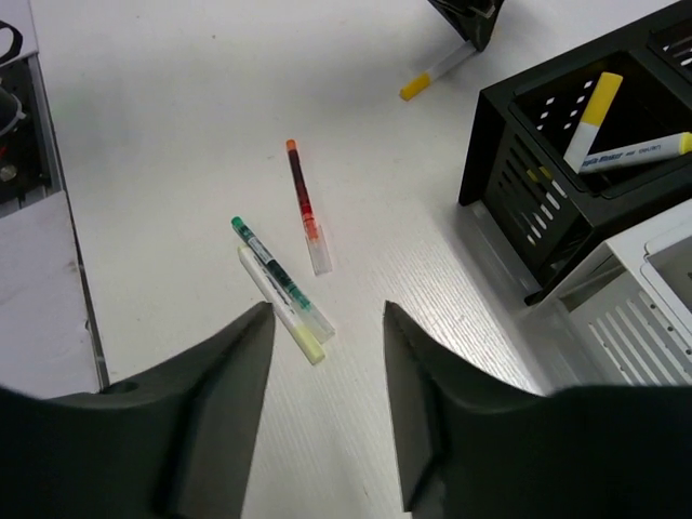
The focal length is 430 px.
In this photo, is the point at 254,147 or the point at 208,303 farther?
the point at 254,147

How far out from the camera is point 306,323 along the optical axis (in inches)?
13.35

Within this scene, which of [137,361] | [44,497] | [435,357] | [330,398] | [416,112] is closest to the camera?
[44,497]

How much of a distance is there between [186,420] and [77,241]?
0.414 metres

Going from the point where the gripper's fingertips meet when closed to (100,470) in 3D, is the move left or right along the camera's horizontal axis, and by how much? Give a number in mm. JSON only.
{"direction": "left", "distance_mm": 24}

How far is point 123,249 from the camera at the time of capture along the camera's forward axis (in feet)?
1.296

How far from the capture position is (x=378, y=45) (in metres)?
0.452

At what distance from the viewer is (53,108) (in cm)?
48.4

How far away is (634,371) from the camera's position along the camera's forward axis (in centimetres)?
24.8

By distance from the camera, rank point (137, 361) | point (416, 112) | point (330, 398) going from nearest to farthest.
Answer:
point (330, 398)
point (137, 361)
point (416, 112)

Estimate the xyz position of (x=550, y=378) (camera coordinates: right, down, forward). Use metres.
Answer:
(0.147, 0.082, 0.303)

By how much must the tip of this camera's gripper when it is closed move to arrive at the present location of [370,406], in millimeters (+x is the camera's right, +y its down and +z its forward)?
(24, 87, 163)

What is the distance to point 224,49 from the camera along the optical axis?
1.585 feet

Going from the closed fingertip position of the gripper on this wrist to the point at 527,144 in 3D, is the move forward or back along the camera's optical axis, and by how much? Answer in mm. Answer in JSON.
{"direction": "forward", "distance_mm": 86}

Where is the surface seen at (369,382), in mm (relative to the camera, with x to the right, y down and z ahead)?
(17, 88, 319)

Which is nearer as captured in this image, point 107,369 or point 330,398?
point 330,398

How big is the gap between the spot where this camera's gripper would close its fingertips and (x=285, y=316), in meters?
0.197

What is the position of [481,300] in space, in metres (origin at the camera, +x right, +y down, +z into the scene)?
(0.106, 0.027, 0.332)

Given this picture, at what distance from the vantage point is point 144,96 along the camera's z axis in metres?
0.471

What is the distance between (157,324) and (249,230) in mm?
112

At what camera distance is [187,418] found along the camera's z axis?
0.071m

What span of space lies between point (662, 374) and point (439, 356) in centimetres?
19.7

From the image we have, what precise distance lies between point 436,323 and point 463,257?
2.38 inches

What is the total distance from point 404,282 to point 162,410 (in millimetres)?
294

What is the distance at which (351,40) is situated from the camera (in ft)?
1.514

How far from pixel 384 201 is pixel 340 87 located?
0.147 m

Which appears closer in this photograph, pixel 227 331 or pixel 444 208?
pixel 227 331
